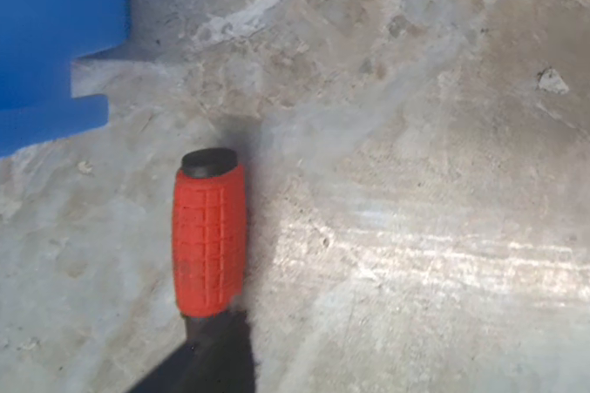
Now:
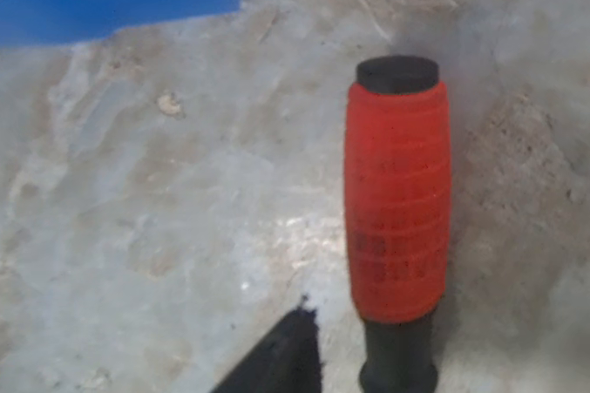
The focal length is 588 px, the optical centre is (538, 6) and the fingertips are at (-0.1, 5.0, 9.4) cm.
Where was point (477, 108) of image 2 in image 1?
[270, 182]
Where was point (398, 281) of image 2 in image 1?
[204, 293]
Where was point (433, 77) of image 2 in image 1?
[232, 164]
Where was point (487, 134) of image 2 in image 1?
[276, 199]
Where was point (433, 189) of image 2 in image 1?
[228, 236]
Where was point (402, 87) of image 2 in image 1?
[210, 172]
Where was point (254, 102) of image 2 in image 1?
[135, 169]
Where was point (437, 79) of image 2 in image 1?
[238, 165]
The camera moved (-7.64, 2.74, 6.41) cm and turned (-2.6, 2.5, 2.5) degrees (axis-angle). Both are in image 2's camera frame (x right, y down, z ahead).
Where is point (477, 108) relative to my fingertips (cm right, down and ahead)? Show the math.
In image 1: (270, 182)
Lens distortion: small
With the camera's turn undone = (270, 182) rotated by (2.6, -2.5, -2.5) degrees = (250, 169)
Disparity in x = 250 − 477 = -227 px
Pixels from centre = 250 − 538 = -288 px
Depth = (focal length × move right − pixels from centre × move ahead) ÷ disparity = (588 × (-7.64) − (-288) × 6.41) ÷ (-227) = (-4492.32 − (-1846.08)) ÷ (-227) = -2646.24 ÷ (-227) = 11.7 cm
Right of the camera = (x − centre x) × depth ÷ focal length = (477 − 538) × 11.7 ÷ 588 = -1.2 cm
Down from the camera = (y − centre y) × depth ÷ focal length = (108 − 6) × 11.7 ÷ 588 = 2.0 cm
Offset = (right, down, depth) − fingertips = (-1.2, 2.0, 11.7) − (-0.1, 5.0, 9.4) = (-1.1, -3.0, 2.3) cm
Between the fingers? no
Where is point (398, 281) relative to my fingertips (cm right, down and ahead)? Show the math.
In image 1: (204, 293)
Lens distortion: small
With the camera's turn undone = (204, 293) rotated by (2.6, -2.5, -2.5) degrees = (189, 282)
Disparity in x = 189 − 398 = -209 px
Pixels from centre = 189 − 538 = -349 px
Depth = (focal length × move right − pixels from centre × move ahead) ÷ disparity = (588 × (-7.64) − (-349) × 6.41) ÷ (-209) = (-4492.32 − (-2237.09)) ÷ (-209) = -2255.23 ÷ (-209) = 10.8 cm
Right of the camera ≈ -2.5 cm
Down from the camera ≈ 4.7 cm
Offset = (right, down, depth) − fingertips = (-2.5, 4.7, 10.8) − (-0.1, 5.0, 9.4) = (-2.4, -0.3, 1.4) cm
Between the fingers? maybe
